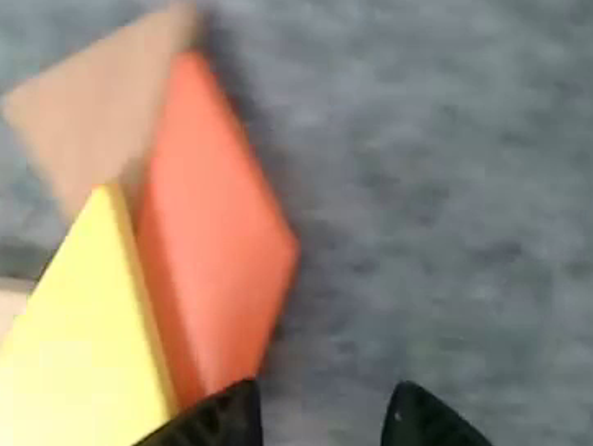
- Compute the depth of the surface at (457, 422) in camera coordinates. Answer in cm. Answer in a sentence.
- The camera is 10.9cm from the surface at (457, 422).
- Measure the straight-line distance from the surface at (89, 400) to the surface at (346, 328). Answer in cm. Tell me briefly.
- About 4.4cm apart.
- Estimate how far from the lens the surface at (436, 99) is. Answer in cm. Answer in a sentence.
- It's about 12.0cm away.
